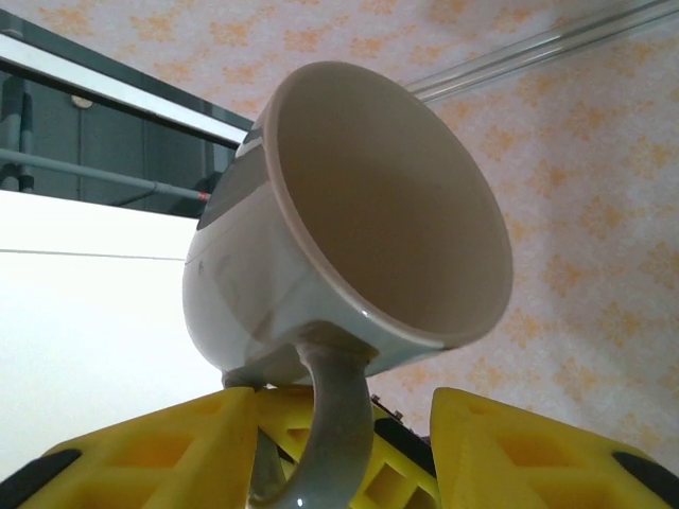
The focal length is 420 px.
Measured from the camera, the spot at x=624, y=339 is 0.536 meters away.
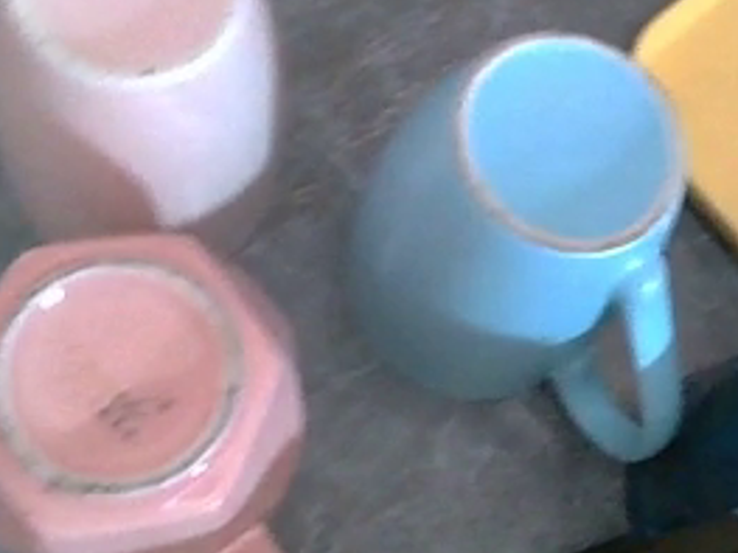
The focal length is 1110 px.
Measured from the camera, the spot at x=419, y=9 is 0.378 meters away.
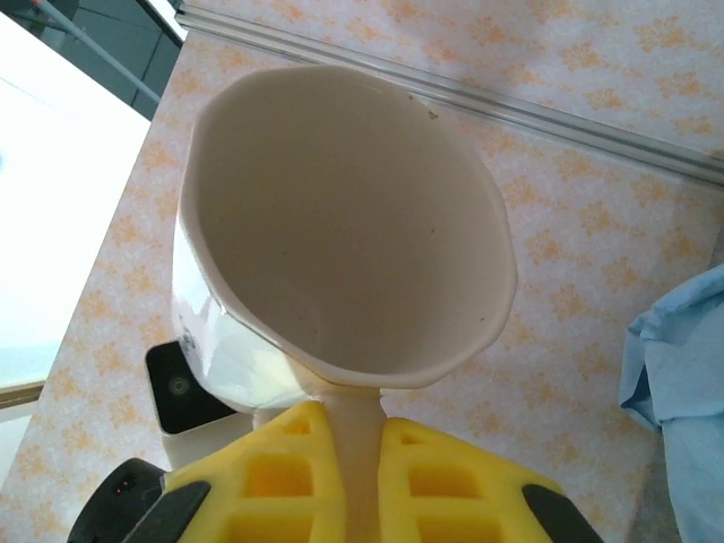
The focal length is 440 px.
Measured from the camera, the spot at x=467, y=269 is 0.128 meters away.
